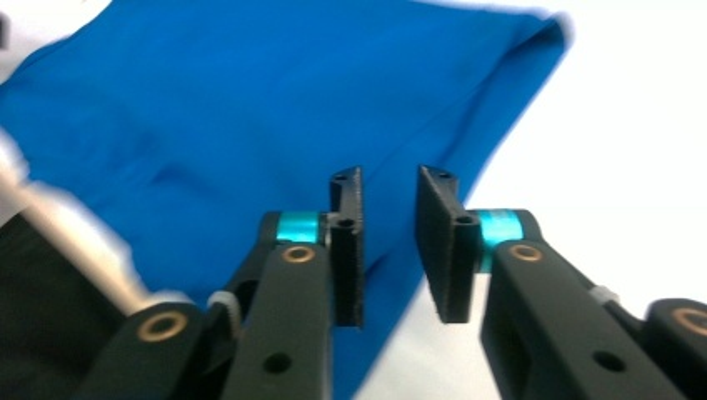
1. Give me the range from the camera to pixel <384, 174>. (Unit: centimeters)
about 17.3cm
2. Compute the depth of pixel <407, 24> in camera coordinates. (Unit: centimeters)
about 21.7cm
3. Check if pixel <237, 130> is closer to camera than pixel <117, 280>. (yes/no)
no
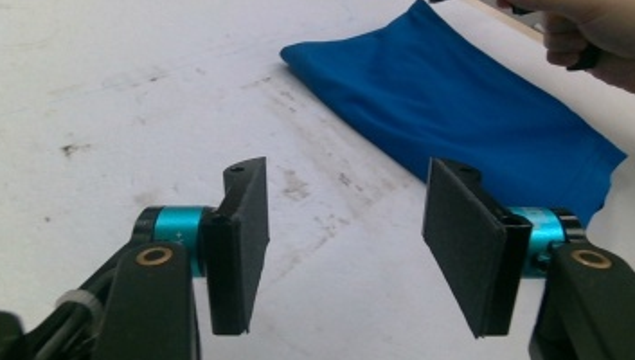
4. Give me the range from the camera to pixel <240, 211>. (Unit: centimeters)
about 8.2cm
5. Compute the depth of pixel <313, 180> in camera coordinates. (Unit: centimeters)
about 22.2cm
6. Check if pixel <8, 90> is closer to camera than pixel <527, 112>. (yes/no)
yes
